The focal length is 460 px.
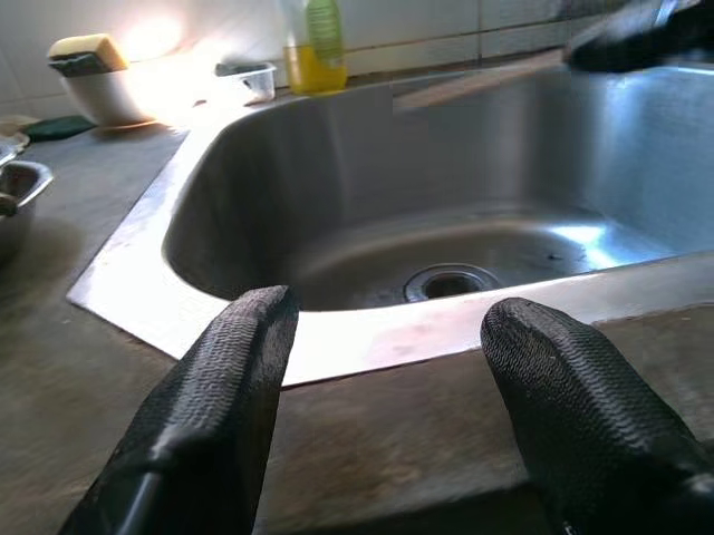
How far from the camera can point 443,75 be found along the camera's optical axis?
531mm

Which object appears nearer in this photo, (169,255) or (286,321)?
(286,321)

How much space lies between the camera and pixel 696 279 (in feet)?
0.447

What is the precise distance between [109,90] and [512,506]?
50.5cm

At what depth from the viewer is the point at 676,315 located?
123 mm

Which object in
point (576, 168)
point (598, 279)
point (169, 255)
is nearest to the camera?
point (598, 279)

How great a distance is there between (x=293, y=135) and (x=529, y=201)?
305 millimetres

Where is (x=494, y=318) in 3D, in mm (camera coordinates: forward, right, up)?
(100, 29, -10)

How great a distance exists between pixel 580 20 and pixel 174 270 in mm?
612

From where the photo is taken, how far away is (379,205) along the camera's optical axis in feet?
1.935

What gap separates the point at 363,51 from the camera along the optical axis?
22.17 inches

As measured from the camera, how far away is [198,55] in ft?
1.778

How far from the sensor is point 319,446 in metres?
0.102

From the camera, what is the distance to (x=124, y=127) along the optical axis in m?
0.480

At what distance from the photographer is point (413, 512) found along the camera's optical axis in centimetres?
8.9

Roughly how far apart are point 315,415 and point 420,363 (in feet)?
0.098

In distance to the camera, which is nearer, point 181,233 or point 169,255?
point 169,255

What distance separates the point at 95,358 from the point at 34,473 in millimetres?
41

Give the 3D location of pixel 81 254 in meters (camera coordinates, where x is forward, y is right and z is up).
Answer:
(0.215, -0.133, 0.009)

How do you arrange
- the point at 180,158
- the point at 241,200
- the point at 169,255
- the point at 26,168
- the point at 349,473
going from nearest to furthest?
the point at 349,473 < the point at 169,255 < the point at 26,168 < the point at 180,158 < the point at 241,200

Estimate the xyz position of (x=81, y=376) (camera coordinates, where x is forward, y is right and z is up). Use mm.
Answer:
(136, -84, -31)

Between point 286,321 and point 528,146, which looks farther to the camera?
point 528,146
